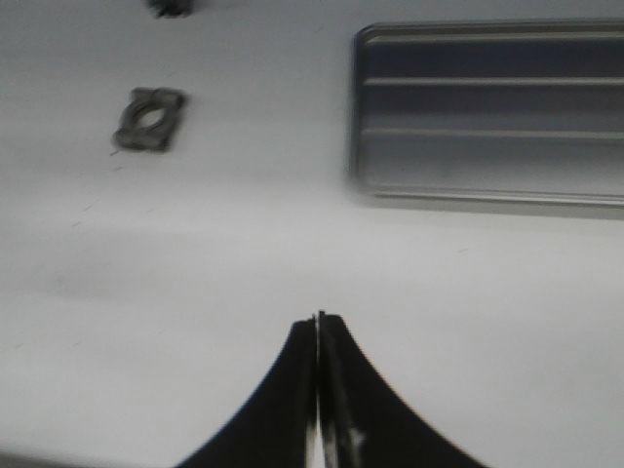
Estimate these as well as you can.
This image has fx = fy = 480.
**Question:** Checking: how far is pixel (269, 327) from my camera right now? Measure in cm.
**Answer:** About 29.1 cm from the camera.

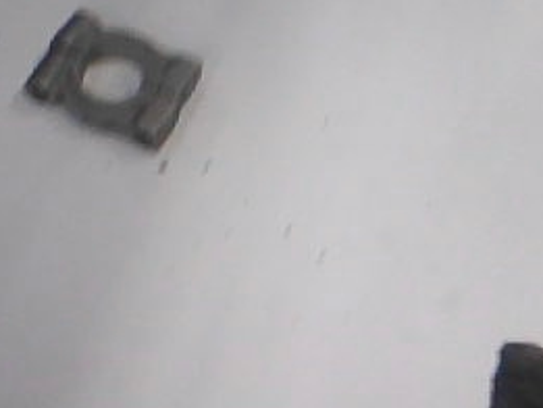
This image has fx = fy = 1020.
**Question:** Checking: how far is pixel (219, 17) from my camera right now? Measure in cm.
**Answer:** About 38.4 cm from the camera.

